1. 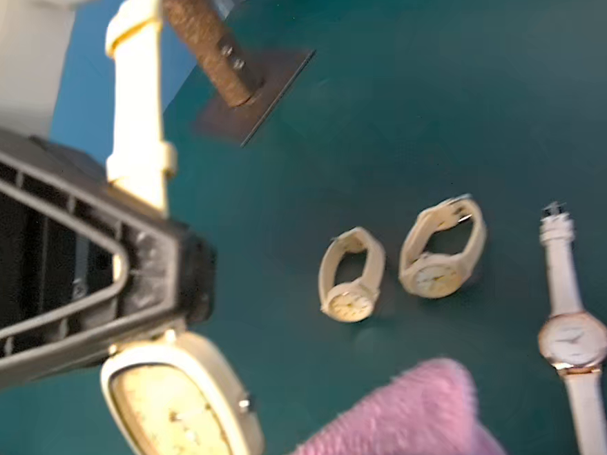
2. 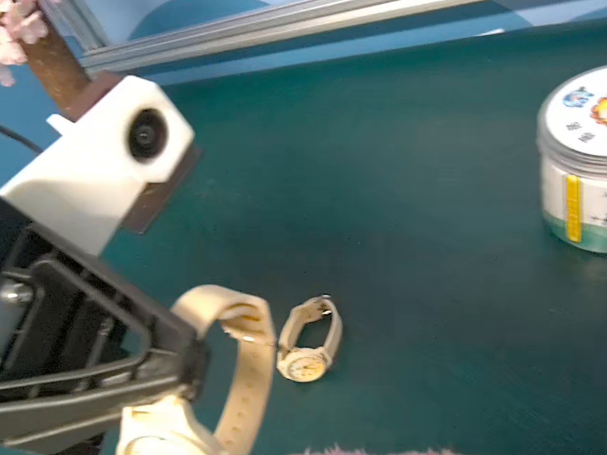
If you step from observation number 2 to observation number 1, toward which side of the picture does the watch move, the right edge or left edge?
Right edge.
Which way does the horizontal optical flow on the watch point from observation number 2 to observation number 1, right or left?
Right.
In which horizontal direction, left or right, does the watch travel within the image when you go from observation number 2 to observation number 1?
Right.
